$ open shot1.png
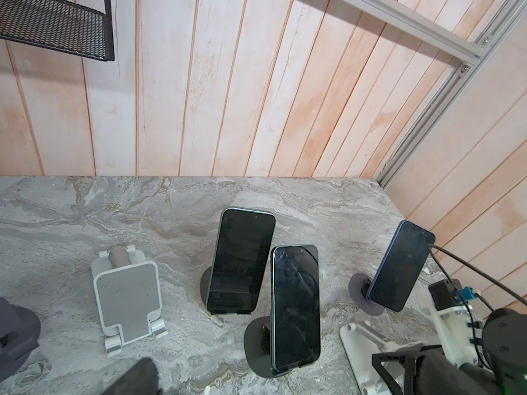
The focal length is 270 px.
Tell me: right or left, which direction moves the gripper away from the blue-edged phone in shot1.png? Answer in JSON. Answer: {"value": "left"}
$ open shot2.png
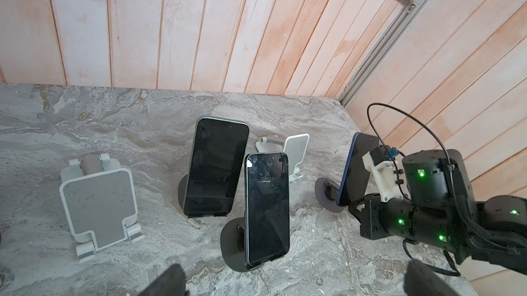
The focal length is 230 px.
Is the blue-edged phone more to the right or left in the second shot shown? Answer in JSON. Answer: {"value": "right"}
